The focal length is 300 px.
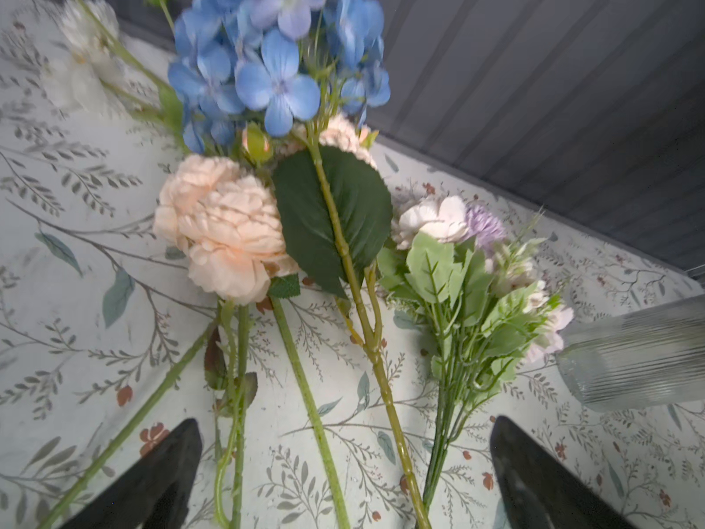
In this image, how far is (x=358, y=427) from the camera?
0.223 metres

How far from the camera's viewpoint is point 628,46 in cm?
31.7

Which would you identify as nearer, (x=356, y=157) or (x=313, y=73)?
(x=313, y=73)

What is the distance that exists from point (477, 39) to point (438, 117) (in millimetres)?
89

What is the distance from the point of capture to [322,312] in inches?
9.87

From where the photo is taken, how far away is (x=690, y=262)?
59.7cm

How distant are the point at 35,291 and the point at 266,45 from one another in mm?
199

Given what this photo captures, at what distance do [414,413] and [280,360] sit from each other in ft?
0.387

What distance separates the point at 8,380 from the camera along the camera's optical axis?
15.8cm

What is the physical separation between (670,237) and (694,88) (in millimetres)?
302

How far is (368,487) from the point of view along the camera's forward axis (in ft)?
0.685

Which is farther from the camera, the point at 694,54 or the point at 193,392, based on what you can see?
the point at 694,54

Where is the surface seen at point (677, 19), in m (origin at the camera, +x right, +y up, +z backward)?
(0.313, 0.222, -0.295)

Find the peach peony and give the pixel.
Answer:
[223,230]

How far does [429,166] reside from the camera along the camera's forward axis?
39.8 cm

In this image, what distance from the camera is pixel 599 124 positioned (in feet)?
1.266

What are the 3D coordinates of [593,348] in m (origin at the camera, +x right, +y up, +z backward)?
(0.246, -0.081, -0.311)

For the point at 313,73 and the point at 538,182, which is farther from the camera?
the point at 538,182
